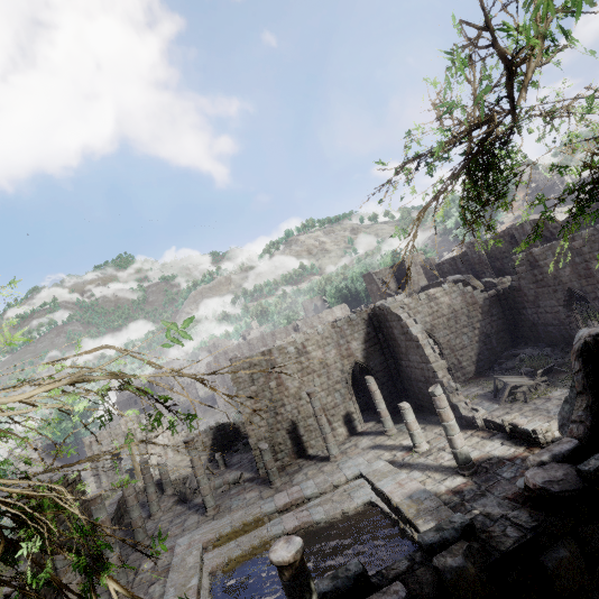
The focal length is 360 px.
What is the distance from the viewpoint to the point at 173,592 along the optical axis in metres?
13.1

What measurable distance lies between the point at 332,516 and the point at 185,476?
47.7 feet

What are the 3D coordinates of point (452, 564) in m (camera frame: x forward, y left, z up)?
(3.63, -1.45, -2.52)

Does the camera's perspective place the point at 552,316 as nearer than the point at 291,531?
No

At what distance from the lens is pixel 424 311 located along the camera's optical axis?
2546 cm

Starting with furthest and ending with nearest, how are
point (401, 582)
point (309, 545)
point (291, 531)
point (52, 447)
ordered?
point (52, 447) → point (291, 531) → point (309, 545) → point (401, 582)

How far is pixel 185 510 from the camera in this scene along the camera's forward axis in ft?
68.3

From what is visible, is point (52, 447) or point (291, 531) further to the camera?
point (52, 447)

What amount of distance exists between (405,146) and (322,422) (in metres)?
18.4

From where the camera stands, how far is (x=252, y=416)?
2212 centimetres

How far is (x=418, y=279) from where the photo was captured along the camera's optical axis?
45524 millimetres

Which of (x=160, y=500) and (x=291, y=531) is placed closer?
(x=291, y=531)

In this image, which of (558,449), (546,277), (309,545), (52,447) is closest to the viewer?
(558,449)

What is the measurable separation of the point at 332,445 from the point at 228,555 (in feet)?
23.7

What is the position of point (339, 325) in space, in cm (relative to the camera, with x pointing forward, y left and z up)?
(2421, -261, -169)

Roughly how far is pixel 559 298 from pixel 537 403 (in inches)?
303

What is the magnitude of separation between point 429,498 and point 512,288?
17.7 meters

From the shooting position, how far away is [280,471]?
21403 millimetres

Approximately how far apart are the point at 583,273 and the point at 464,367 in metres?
9.09

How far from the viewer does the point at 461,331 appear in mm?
25740

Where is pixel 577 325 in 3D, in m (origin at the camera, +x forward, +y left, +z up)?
(21.99, -16.40, -1.49)

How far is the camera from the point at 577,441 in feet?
15.5

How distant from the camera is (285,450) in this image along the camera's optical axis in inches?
890
